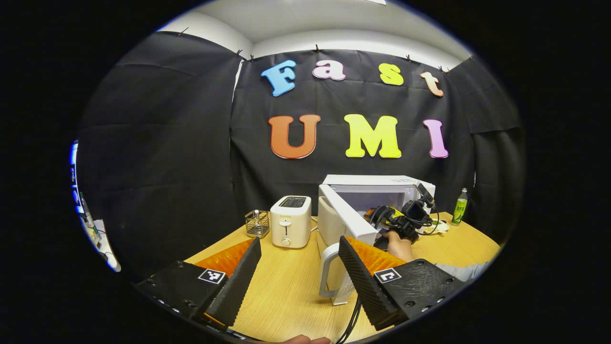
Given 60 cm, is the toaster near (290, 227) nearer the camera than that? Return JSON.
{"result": true}

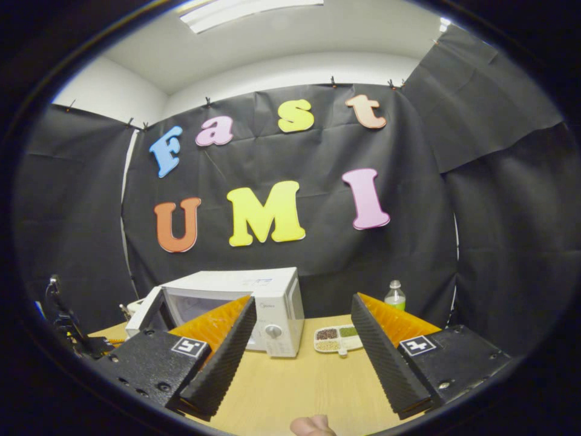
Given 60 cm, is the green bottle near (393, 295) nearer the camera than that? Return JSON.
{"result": true}

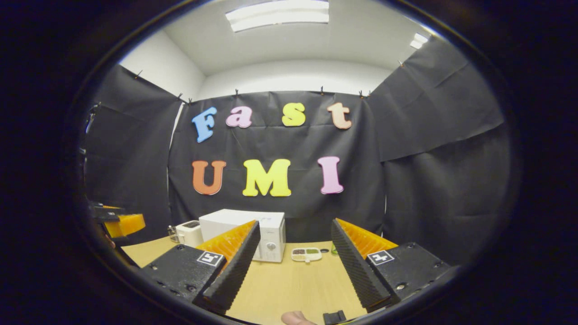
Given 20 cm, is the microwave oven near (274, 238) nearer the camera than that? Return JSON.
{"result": false}

